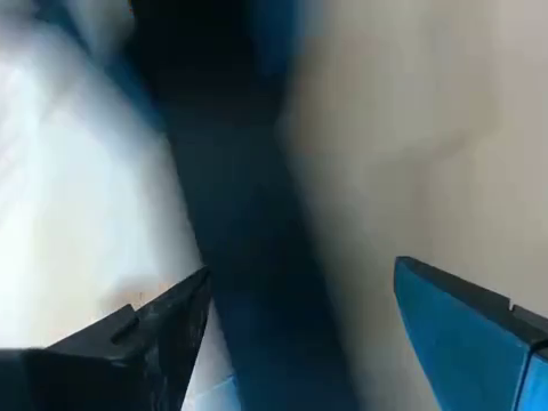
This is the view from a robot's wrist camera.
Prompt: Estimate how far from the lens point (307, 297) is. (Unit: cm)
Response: 16.4 cm

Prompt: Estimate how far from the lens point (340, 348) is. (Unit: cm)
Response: 16.2 cm

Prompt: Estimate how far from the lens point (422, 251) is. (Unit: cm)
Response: 16.2 cm

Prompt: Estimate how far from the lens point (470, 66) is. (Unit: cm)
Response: 16.6 cm

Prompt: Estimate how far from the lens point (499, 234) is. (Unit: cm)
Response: 16.0 cm

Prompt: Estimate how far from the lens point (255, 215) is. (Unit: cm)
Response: 16.8 cm

